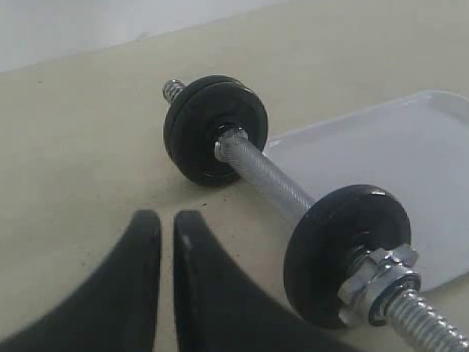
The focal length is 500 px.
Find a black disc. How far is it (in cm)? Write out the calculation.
Location: (216, 102)
Endpoints: (179, 169), (248, 89)
Apparent size = √((248 - 179)² + (169 - 89)²) = 106 px
Real size ≈ 8.8 cm
Distance = focal length × real size / apparent size = 500 × 8.8 / 106 = 41.5 cm
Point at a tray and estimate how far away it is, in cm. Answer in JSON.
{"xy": [424, 145], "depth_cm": 46.4}
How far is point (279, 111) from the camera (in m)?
0.536
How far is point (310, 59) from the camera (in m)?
0.638
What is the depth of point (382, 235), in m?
0.295
